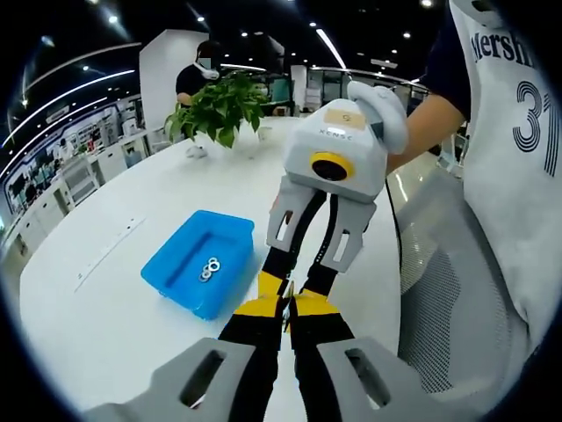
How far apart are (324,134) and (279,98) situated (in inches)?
71.73

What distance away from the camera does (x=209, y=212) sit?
1.046ft

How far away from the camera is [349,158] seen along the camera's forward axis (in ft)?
0.313

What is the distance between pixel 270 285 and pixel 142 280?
26.8 cm

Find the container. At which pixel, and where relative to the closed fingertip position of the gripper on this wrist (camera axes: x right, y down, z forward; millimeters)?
(189, 290), offset (-149, 62, 123)

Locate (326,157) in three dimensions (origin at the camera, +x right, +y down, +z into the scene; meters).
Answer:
(0.023, -0.030, 0.099)

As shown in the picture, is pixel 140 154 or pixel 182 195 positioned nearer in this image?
pixel 182 195

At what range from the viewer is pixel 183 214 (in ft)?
1.300

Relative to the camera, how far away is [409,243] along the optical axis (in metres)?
0.334

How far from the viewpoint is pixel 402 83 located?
13.187ft

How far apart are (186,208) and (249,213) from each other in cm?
16.9

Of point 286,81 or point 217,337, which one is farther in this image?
point 286,81

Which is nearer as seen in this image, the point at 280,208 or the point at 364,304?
the point at 280,208

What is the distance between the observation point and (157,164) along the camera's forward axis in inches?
27.75

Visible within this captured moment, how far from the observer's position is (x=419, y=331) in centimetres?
18.3

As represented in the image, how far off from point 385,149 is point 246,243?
23.3 cm

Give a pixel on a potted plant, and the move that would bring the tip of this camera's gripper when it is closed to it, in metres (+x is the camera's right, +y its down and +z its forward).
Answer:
(219, 109), offset (-0.202, -0.374, 0.370)

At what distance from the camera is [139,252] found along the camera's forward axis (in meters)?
0.291

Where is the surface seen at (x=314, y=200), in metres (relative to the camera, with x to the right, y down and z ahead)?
(0.026, -0.009, 0.157)
